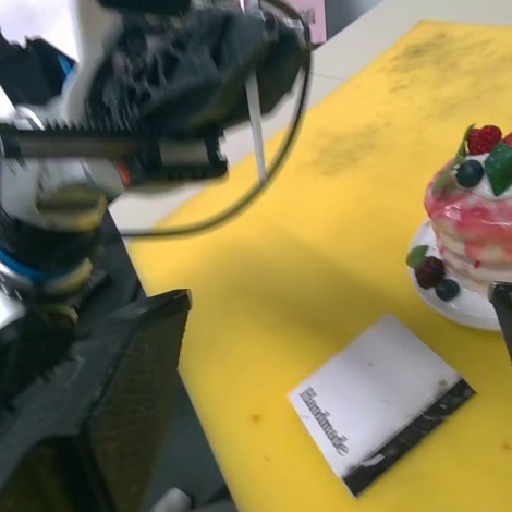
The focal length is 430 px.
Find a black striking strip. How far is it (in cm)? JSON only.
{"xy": [442, 409], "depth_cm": 22.1}
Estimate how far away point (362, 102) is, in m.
0.485
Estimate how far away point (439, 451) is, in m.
0.211
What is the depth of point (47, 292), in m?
0.286
